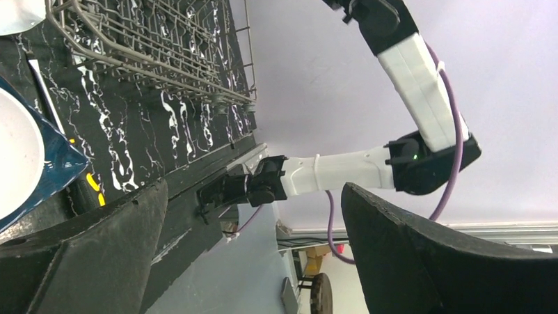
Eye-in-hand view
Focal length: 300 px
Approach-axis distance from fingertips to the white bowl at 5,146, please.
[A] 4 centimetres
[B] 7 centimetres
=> B
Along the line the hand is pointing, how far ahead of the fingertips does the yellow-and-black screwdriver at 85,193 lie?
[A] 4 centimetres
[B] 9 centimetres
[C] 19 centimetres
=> B
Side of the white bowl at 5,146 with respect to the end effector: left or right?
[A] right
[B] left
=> B
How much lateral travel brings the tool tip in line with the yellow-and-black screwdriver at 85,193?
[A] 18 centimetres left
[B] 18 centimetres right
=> A
